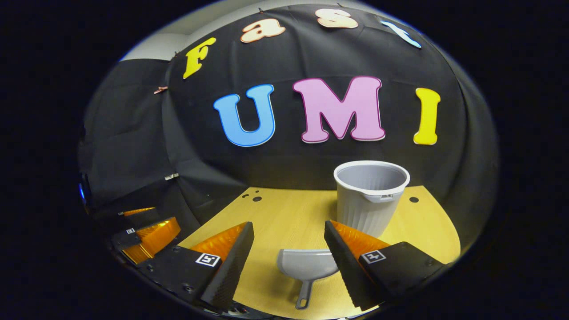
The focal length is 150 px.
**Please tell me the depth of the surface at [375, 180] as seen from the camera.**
0.384 m

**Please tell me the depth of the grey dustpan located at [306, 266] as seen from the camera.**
0.252 m

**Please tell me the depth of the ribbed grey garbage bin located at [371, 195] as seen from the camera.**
0.227 m

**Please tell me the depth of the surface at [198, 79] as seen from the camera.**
0.512 m

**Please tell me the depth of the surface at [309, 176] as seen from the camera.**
0.620 m

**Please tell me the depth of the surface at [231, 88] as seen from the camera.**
0.518 m

